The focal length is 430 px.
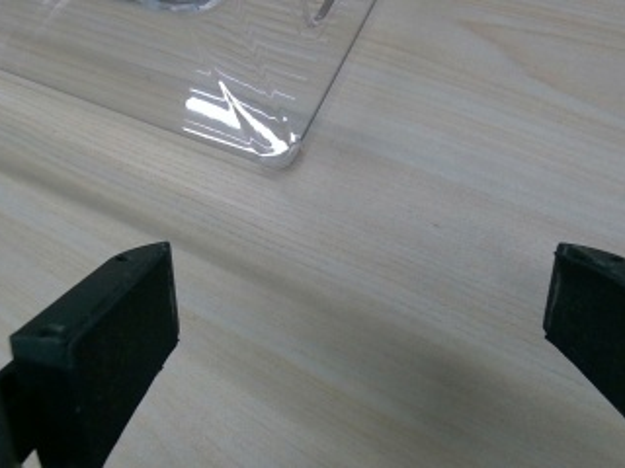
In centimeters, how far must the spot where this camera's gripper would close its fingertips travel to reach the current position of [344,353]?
4.2

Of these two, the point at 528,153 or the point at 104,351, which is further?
the point at 528,153

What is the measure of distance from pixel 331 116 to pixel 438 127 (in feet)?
0.138

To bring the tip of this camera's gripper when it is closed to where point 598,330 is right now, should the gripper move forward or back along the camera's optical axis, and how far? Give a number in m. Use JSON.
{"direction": "back", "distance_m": 0.033}

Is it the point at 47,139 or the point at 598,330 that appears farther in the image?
the point at 47,139

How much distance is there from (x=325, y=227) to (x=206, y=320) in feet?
0.176

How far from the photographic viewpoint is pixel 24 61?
0.682 feet

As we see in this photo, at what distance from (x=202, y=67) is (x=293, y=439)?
15.5cm

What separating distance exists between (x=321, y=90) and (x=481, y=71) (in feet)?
0.209

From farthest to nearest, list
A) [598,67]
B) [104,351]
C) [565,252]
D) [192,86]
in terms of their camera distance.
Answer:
[192,86], [598,67], [565,252], [104,351]

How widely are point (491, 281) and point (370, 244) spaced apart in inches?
1.65

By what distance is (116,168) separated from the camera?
0.178m

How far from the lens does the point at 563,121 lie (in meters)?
0.152

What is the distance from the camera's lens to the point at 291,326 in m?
0.145

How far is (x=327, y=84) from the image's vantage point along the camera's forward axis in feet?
0.572

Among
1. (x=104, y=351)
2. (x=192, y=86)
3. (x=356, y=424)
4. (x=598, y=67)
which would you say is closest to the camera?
(x=104, y=351)

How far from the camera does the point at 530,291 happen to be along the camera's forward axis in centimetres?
13.5

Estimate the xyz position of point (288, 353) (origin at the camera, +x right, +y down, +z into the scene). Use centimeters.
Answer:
(-0.8, 4.0, 14.2)

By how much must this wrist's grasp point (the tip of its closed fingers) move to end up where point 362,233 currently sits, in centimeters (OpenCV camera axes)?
(0.6, -0.7, 3.9)

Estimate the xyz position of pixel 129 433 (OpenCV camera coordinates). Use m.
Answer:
(-0.061, 0.067, 0.142)

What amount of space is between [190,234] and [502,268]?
0.113m

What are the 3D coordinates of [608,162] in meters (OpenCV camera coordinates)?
(0.104, -0.025, 0.145)

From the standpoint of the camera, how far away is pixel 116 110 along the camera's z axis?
0.617 ft

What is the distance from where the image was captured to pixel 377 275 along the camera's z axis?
14.5cm

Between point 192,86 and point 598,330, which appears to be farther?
point 192,86

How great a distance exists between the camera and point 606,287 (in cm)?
7.6

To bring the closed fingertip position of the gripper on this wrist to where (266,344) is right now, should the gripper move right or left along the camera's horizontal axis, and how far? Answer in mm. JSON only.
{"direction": "left", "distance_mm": 27}
